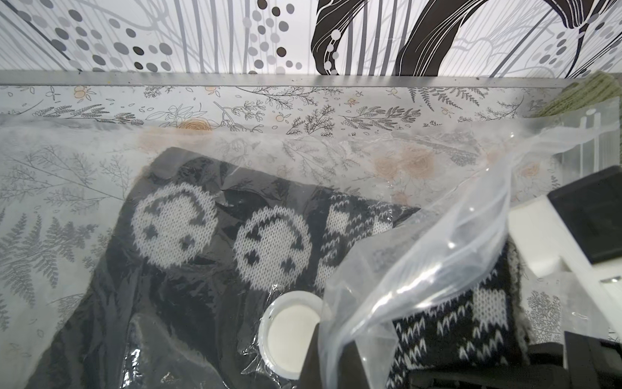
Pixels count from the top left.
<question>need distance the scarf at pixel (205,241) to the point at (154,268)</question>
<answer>4.5 centimeters</answer>
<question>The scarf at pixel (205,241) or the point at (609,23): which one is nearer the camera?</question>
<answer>the scarf at pixel (205,241)</answer>
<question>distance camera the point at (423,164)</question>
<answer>29.6 centimeters</answer>
